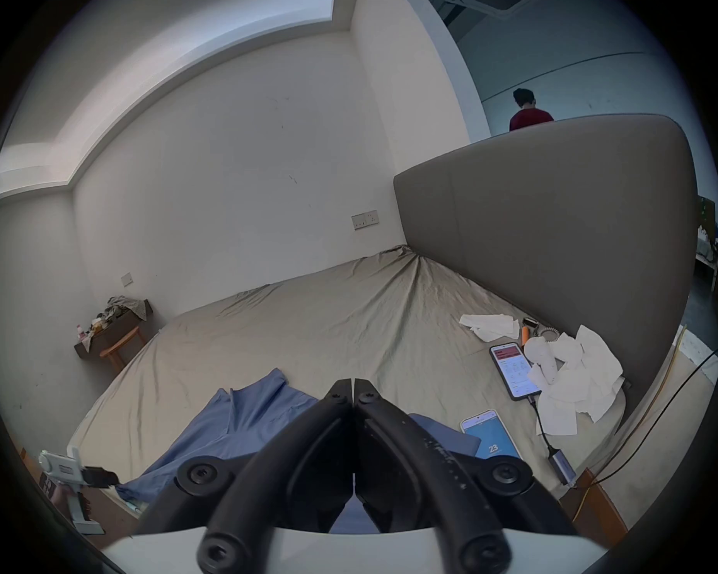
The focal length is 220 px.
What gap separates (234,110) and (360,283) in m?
1.501

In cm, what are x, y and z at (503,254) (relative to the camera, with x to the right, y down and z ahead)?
(43.0, -9.5, 55.9)

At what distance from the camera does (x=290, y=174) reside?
4.186ft

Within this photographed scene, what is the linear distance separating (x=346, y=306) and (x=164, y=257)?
5.192ft

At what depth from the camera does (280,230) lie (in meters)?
1.391

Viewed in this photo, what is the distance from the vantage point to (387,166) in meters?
1.337

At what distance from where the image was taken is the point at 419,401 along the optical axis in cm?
39.9

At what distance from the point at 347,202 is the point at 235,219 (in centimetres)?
78.7

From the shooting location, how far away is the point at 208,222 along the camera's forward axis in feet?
4.210

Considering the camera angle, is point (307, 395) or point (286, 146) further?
point (286, 146)

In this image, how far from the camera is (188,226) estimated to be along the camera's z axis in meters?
1.258

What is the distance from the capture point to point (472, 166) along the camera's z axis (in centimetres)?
54.8

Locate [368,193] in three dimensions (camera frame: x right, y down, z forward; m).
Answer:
(0.063, -0.624, 1.388)

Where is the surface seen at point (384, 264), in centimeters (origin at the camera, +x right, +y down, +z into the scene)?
(14.9, -12.8, 126.8)

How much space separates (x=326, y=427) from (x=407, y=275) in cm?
100.2

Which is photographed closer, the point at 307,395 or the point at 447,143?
the point at 307,395

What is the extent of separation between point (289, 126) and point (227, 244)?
0.917 m

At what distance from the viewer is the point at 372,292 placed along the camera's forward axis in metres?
0.953

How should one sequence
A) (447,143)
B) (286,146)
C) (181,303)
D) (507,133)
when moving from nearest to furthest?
(507,133)
(447,143)
(286,146)
(181,303)

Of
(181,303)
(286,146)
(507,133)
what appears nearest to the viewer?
(507,133)

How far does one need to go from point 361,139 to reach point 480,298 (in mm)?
1241

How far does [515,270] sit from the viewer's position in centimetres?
52.5

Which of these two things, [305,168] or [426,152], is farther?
[305,168]
